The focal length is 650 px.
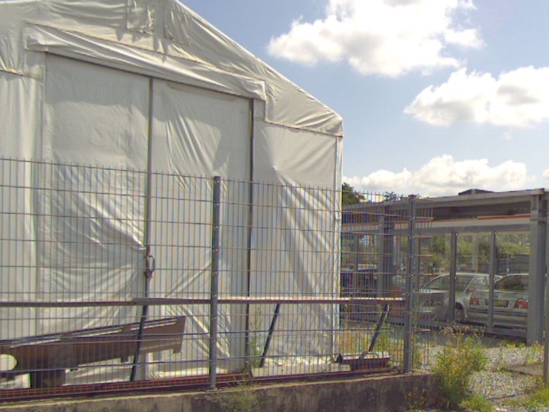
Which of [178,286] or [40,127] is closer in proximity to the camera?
[40,127]

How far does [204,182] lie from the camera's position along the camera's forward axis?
23.5 feet

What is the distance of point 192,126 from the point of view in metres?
7.09

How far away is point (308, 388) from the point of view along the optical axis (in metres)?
6.26

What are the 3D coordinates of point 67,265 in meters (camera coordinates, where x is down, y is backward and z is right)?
(0.55, -6.30, -1.95)

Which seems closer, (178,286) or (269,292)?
(178,286)

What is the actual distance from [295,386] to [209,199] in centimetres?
193

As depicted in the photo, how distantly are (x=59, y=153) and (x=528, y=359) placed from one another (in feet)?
22.5

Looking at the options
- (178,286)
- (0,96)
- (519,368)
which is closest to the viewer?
(0,96)

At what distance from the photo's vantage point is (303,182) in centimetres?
782

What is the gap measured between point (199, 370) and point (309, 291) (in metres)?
1.70

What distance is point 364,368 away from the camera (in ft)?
22.3

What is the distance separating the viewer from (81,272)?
633cm

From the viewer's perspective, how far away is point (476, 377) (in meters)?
7.43

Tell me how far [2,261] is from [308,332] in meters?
3.56

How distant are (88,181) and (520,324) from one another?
8951 mm

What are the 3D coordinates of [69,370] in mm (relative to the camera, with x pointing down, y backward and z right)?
(1513, -6216, -1936)

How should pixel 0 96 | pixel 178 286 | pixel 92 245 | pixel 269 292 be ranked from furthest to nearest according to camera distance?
pixel 269 292, pixel 178 286, pixel 92 245, pixel 0 96

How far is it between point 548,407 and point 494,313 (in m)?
6.79

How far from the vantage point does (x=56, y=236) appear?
244 inches

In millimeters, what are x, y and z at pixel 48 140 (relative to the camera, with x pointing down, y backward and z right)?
(-557, -6246, -2050)

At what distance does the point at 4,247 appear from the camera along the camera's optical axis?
592 cm

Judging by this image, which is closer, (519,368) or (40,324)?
(40,324)
